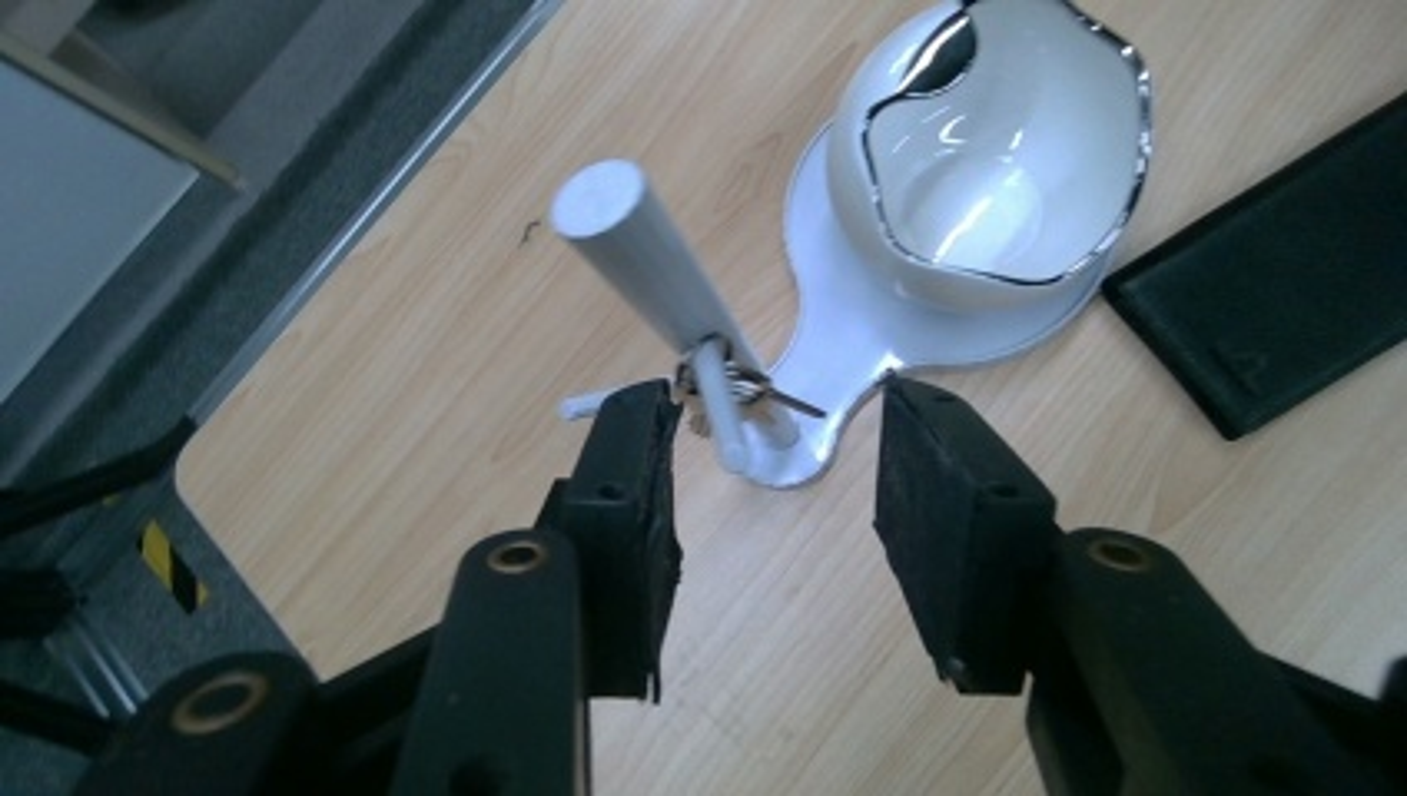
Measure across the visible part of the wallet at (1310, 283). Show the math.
Actual span ≈ 9.2 cm
Edges: (1251, 187), (1358, 362)
Span in pixels = √((1358 - 1251)² + (362 - 187)²) = 205 px
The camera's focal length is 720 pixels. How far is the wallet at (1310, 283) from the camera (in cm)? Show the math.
Distance from the camera = focal length × actual span / span in pixels = 720 × 9.2 / 205 = 32.3 cm
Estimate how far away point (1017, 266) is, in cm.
35.4
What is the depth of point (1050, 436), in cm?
34.8
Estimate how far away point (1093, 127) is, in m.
0.32
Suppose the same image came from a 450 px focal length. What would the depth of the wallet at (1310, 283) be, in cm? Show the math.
Distance from the camera = focal length × actual span / span in pixels = 450 × 9.2 / 205 = 20.2 cm
